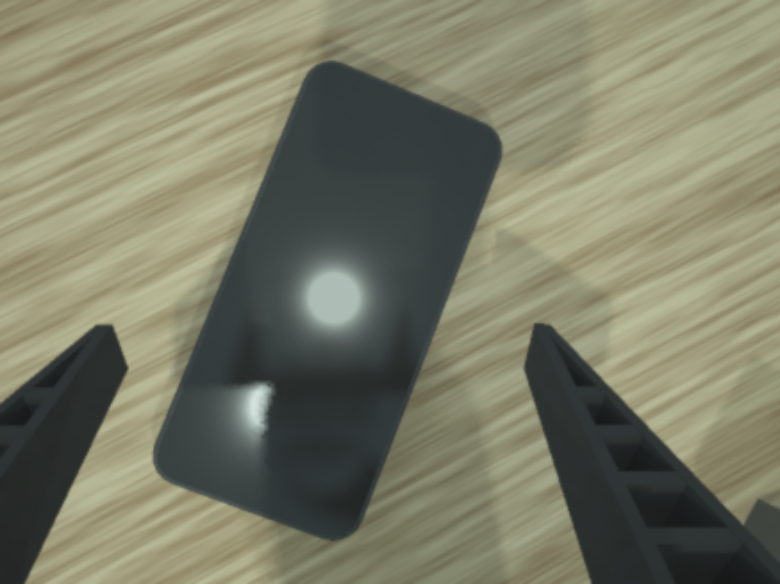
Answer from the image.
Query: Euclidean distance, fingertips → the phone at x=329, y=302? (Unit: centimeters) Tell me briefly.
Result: Distance from the fingertips to the phone at x=329, y=302: 8.6 cm.
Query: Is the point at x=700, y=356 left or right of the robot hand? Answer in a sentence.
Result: For alignment with the point at x=700, y=356, the direction of travel is right.
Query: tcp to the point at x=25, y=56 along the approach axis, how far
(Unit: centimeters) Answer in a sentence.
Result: Along the gripper's pointing direction, the point at x=25, y=56 lies ahead of the fingertips by 12.6 cm.
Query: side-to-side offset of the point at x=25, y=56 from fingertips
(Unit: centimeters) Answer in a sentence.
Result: The lateral shift required before the jaws line up with the point at x=25, y=56 is 11.4 cm to the left.
